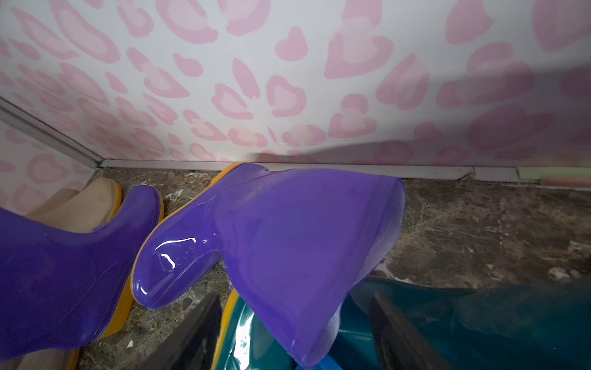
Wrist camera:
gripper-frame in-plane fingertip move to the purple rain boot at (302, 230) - 7 mm to the right and 23 mm down.
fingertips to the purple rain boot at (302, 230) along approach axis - 80 mm.
